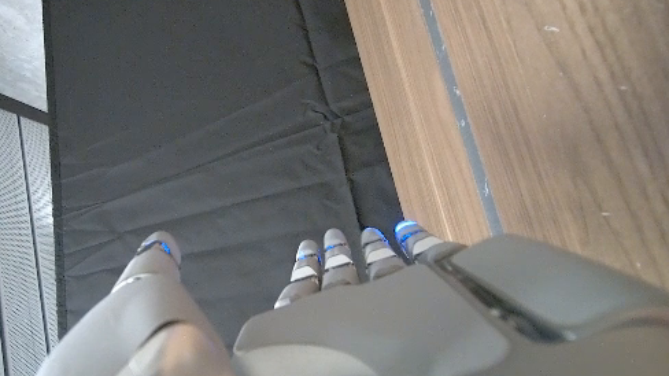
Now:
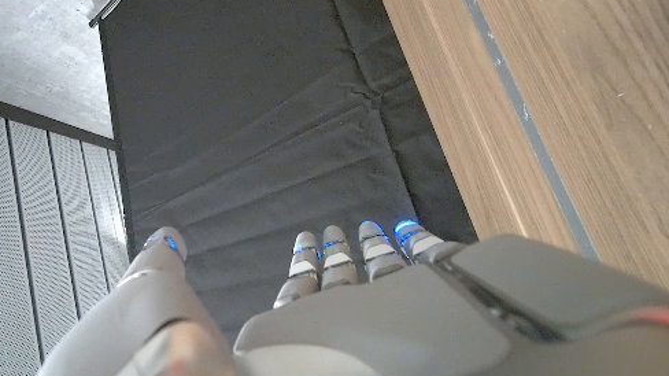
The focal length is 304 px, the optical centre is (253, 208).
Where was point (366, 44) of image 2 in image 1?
[331, 61]
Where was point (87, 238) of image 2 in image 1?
[17, 228]
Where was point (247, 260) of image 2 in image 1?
[188, 277]
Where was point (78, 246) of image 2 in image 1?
[6, 237]
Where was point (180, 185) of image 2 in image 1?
[120, 186]
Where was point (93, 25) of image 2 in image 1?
out of view
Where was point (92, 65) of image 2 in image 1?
[34, 32]
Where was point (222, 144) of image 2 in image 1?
[171, 147]
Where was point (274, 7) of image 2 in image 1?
[239, 4]
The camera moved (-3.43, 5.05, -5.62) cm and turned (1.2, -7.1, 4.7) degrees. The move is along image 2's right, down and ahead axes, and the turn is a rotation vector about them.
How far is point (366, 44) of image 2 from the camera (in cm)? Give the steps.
Match in image 1: (331, 61)
Lens distortion: small, but non-square pixels can throw off triangulation
Estimated depth ≈ 66.6 cm
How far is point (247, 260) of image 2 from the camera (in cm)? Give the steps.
Match in image 1: (188, 277)
Lens distortion: small
Without the rotation = (188, 277) rotated by (-1.2, 7.1, -4.7) degrees = (232, 286)
Shift in y = 286 - 260 = 26 px
Pixels from centre = 286 - 208 = 78 px
Depth = (focal length × move down - pixels from centre × move ahead) / shift = (304 × 5.05 - 78 × (-5.62)) / 26 = (1535.2 - (-438.36)) / 26 = 1973.56 / 26 = 75.9 cm
